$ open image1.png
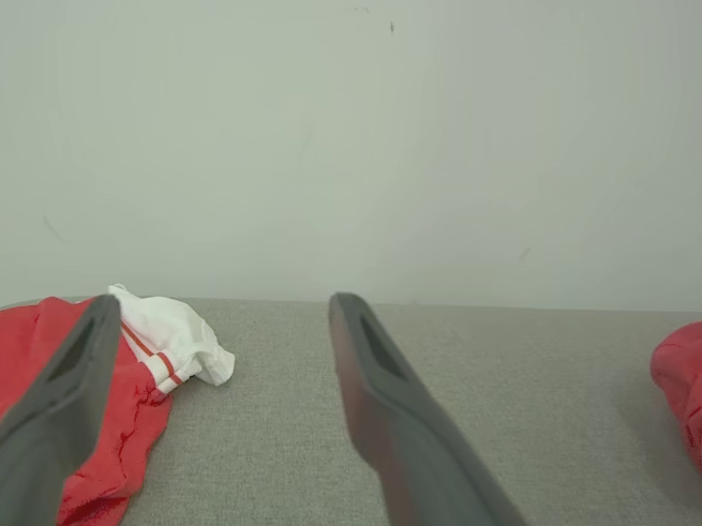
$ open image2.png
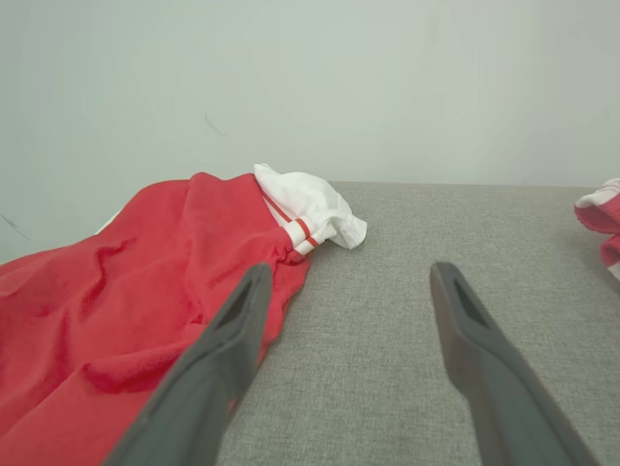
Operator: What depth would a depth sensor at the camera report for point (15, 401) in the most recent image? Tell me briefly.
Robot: Roughly 18.8 cm from the viewpoint.
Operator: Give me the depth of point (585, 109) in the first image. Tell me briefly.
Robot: Depth: 64.4 cm.
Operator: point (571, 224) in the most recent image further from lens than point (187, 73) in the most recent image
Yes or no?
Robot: No.
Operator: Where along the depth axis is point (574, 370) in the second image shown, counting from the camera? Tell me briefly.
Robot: 18.8 cm, roughly.
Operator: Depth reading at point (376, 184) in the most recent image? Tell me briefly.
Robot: Around 42.6 cm.
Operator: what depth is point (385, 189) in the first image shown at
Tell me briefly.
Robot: I'd estimate 64.6 cm.
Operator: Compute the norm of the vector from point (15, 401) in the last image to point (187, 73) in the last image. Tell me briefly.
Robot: They're about 51.3 cm apart.
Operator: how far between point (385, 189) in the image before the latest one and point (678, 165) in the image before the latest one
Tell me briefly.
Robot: Roughly 32.3 cm.
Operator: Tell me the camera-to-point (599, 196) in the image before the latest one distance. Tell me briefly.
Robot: Somewhere near 68.2 cm.
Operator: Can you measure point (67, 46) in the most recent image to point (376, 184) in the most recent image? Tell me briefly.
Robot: Roughly 52.1 cm in a straight line.
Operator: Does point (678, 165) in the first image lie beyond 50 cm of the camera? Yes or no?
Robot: Yes.
